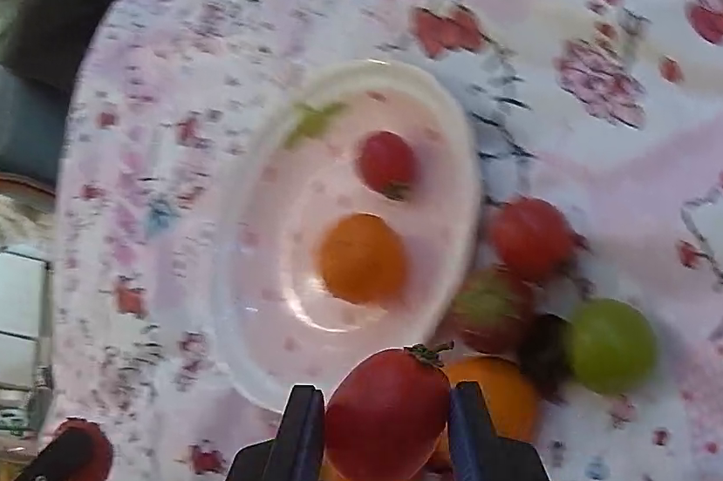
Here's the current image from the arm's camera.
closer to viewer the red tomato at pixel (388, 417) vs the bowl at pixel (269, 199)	The red tomato
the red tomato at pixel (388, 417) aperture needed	0.027m
